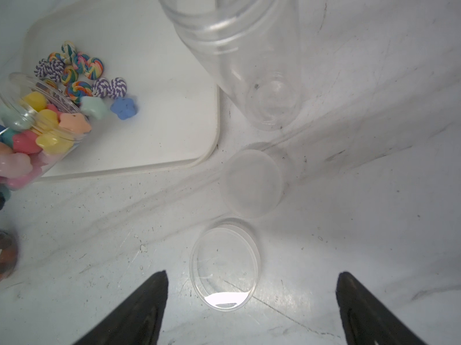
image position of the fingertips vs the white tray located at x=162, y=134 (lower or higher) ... Lower.
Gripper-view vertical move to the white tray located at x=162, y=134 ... Up.
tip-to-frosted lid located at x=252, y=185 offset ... Left by 0.1 cm, up by 0.1 cm and forward by 8.8 cm.
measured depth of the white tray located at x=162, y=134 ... 20.7 cm.
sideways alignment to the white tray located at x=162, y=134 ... Left by 9.7 cm.
